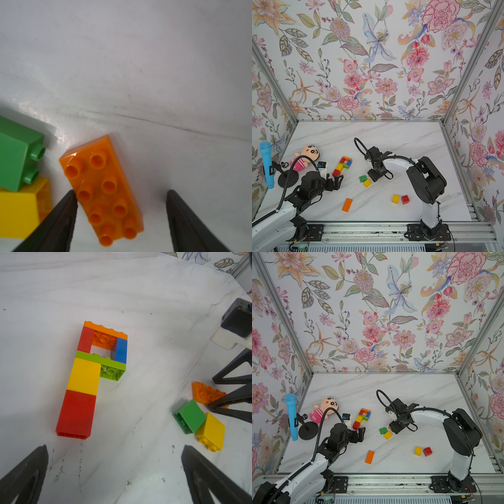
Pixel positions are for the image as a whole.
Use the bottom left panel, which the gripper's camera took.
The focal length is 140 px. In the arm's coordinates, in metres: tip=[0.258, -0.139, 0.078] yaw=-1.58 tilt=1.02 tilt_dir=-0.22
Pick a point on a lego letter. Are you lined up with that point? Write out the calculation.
Lego letter: at (90, 374)
Going straight down, the gripper lands at: (94, 457)
Offset right in the picture ≈ -0.017 m
Offset up in the picture ≈ 0.075 m
Picture right, in the arm's axes = (cos(yaw), sin(yaw)) = (cos(-1.58), sin(-1.58)) = (-0.009, -1.000)
Picture up, in the arm's axes = (-sin(yaw), cos(yaw)) = (1.000, -0.009)
Move = offset right × picture right + offset up × picture up = -0.017 × (-0.009, -1.000) + 0.075 × (1.000, -0.009) = (0.075, 0.016) m
Target = tip + move = (0.258, -0.139) + (0.075, 0.016) = (0.333, -0.123) m
Distance to move = √(0.075² + 0.016²) = 0.077 m
Lined up (within 0.02 m)? 0.077 ≥ 0.02, so no
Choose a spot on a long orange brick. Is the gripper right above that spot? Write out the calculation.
Long orange brick: at (206, 391)
Going straight down, the gripper lands at: (94, 457)
Offset right in the picture ≈ 0.178 m
Offset up in the picture ≈ 0.090 m
Picture right, in the arm's axes = (cos(yaw), sin(yaw)) = (cos(-1.58), sin(-1.58)) = (-0.009, -1.000)
Picture up, in the arm's axes = (-sin(yaw), cos(yaw)) = (1.000, -0.009)
Move = offset right × picture right + offset up × picture up = 0.178 × (-0.009, -1.000) + 0.090 × (1.000, -0.009) = (0.088, -0.179) m
Target = tip + move = (0.258, -0.139) + (0.088, -0.179) = (0.346, -0.318) m
Distance to move = √(0.088² + (-0.179)²) = 0.199 m
Lined up (within 0.02 m)? 0.199 ≥ 0.02, so no
